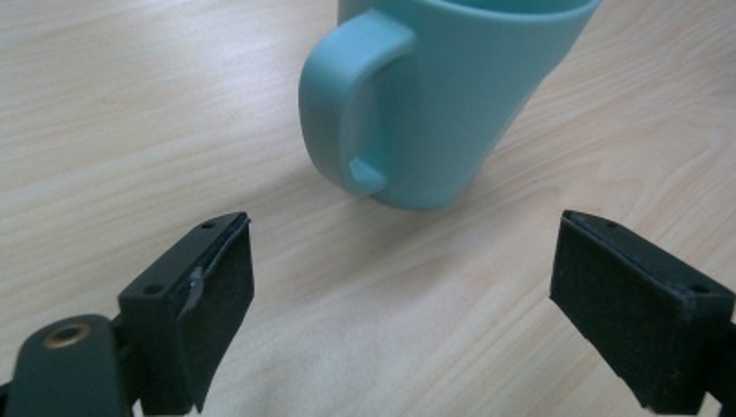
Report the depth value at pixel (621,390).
around 155 millimeters
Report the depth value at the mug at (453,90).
around 123 millimeters
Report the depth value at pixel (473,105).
around 129 millimeters
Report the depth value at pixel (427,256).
around 176 millimeters
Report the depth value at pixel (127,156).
around 184 millimeters
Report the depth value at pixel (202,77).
around 224 millimeters
